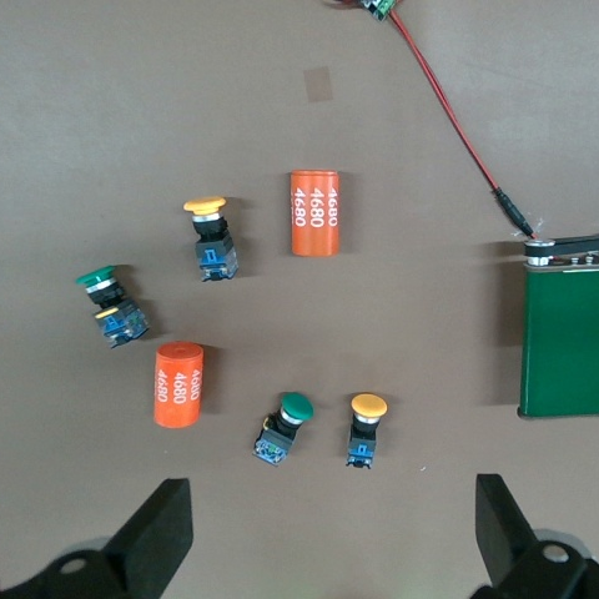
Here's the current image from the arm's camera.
end effector line-up move for the yellow cap at (204,206):
left: 5.5 inches, then up: 5.0 inches
end effector lateral offset to the orange cylinder at (315,187):
left: 1.5 inches
Vertical direction from the gripper's centerline to the orange cylinder at (315,187) in wrist view:
up
TCP to the orange cylinder at (315,187) along tool axis:
11.4 inches
TCP to the green cap at (297,406) along tool axis:
13.9 inches
the green cap at (297,406) sideways correction:
left: 2.6 inches
forward gap from fingertips along the approach axis to the yellow cap at (204,206):
11.5 inches
